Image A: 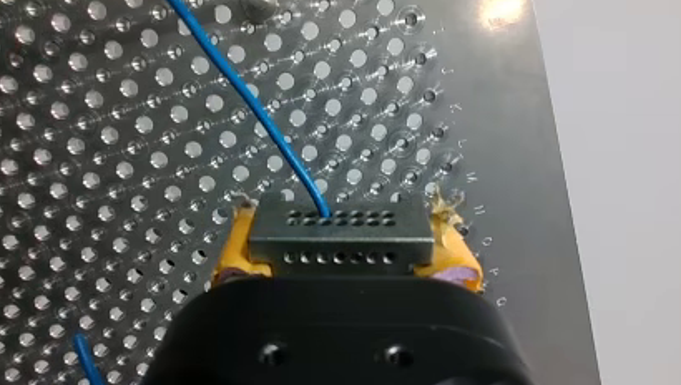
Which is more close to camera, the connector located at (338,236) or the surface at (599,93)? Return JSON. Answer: {"answer": "connector located at (338,236)"}
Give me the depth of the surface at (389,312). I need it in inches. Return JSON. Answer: {"answer_in": 3.2}
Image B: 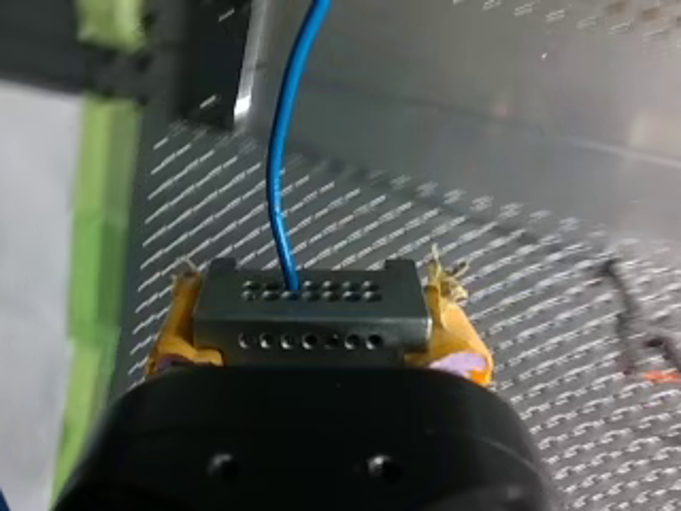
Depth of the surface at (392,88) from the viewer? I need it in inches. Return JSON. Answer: {"answer_in": 17.7}
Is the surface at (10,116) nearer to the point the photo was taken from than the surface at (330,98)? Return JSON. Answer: {"answer": false}
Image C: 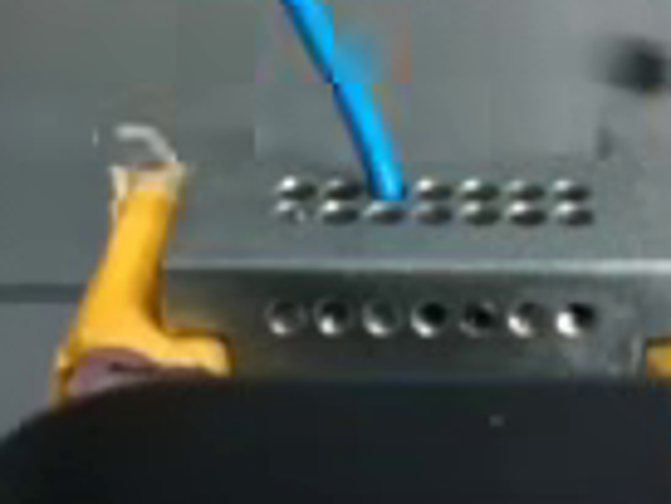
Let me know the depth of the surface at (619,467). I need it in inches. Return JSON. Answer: {"answer_in": 3.2}
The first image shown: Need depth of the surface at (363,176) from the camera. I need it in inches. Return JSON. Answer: {"answer_in": 10.9}
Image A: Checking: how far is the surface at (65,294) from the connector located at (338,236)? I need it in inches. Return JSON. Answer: {"answer_in": 9.7}
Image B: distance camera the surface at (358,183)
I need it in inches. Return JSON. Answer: {"answer_in": 18.7}
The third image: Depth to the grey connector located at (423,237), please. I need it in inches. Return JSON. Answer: {"answer_in": 4.8}
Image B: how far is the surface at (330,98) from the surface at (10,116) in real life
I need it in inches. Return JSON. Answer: {"answer_in": 11.6}
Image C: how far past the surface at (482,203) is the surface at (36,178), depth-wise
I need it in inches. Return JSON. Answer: {"answer_in": 7.2}
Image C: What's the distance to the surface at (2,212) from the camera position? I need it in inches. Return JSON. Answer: {"answer_in": 12.4}
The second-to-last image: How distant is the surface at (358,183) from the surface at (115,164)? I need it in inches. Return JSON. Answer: {"answer_in": 8.0}
